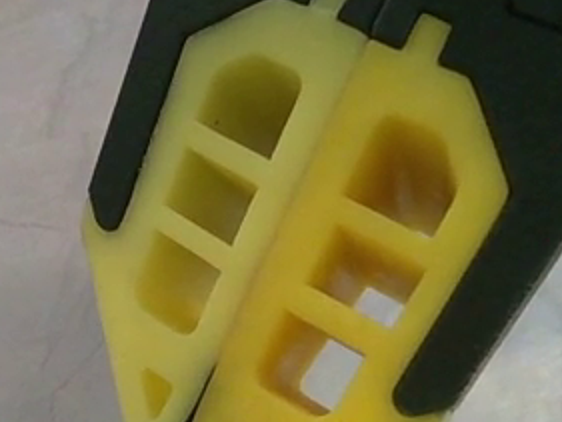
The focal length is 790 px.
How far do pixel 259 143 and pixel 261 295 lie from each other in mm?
21

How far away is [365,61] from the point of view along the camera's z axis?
0.084m

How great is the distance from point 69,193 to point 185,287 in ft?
1.218

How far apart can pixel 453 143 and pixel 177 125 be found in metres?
0.031

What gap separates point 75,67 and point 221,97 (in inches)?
19.81

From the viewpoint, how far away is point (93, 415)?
0.332 m

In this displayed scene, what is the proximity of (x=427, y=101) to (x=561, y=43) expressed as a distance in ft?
0.041

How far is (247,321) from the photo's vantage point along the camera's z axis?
0.297 feet

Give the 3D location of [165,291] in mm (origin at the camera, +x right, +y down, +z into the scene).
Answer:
(-15, 10, 99)

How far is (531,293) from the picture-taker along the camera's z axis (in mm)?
80

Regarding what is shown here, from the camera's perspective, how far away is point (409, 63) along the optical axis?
0.082 metres

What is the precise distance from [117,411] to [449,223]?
0.280 m

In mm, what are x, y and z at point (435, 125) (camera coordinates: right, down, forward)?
(15, -8, 82)

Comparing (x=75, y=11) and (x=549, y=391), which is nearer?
(x=549, y=391)

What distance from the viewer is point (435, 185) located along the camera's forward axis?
89 millimetres

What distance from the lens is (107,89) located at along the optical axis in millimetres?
539

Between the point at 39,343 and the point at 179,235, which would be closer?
the point at 179,235

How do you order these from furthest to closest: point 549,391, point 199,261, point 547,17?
1. point 549,391
2. point 199,261
3. point 547,17

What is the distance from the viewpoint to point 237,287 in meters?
0.091

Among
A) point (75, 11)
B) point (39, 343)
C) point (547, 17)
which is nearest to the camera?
point (547, 17)

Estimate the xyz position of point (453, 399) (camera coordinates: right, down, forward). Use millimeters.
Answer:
(17, 19, 83)

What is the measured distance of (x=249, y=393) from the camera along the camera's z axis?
9.1 centimetres

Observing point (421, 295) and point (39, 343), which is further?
point (39, 343)
